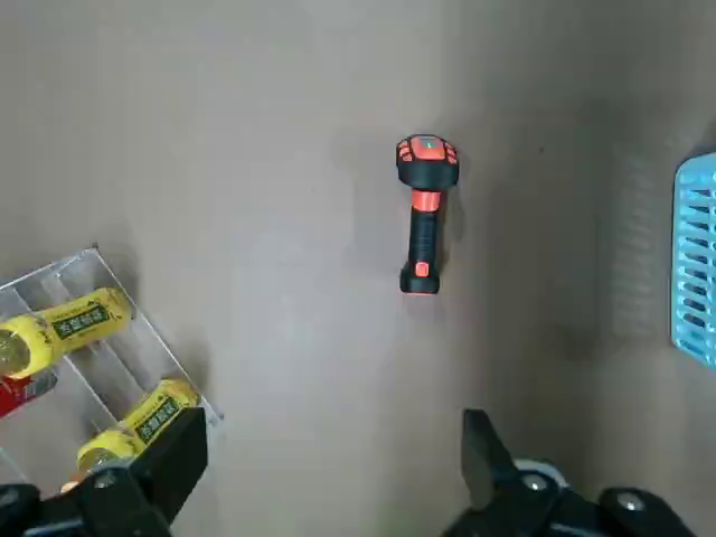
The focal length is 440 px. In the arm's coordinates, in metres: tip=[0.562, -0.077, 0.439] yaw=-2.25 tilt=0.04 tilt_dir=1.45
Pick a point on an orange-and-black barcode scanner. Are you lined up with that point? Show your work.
Orange-and-black barcode scanner: at (429, 167)
Going straight down, the gripper lands at: (369, 264)
Gap right in the picture ≈ 0.069 m
Gap up in the picture ≈ 0.119 m
Picture right, in the arm's axes = (cos(yaw), sin(yaw)) = (cos(-2.25), sin(-2.25)) = (-0.628, -0.778)
Picture up, in the arm's axes = (-sin(yaw), cos(yaw)) = (0.778, -0.628)
Move = gap right · picture right + gap up · picture up = 0.069 · (-0.628, -0.778) + 0.119 · (0.778, -0.628) = (0.049, -0.128) m
New position = tip + move = (0.562, -0.077) + (0.049, -0.128) = (0.611, -0.205) m
Length of the move = √(0.049² + (-0.128)²) = 0.137 m
Lined up (within 0.02 m)? 0.137 ≥ 0.02, so no
